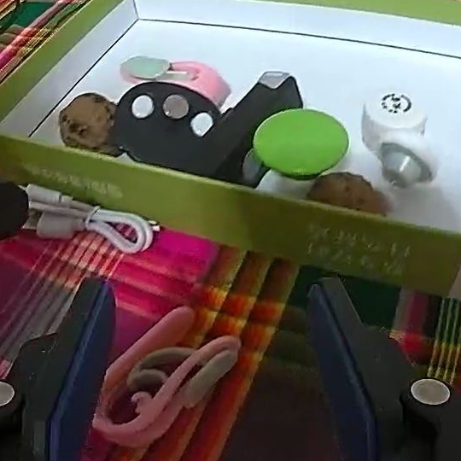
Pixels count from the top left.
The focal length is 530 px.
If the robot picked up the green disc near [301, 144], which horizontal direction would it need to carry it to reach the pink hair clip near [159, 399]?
left
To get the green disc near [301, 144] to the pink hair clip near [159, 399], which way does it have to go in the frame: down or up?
down
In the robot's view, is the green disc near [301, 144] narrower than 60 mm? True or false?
true
